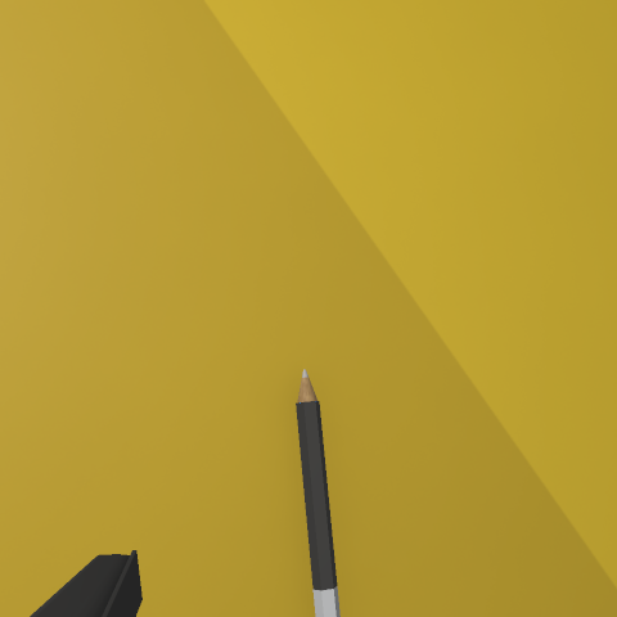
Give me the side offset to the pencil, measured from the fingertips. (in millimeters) left by 21
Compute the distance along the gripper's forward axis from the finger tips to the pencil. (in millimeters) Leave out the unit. 93
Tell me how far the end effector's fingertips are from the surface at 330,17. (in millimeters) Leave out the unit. 197
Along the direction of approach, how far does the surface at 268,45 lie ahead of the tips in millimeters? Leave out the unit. 161
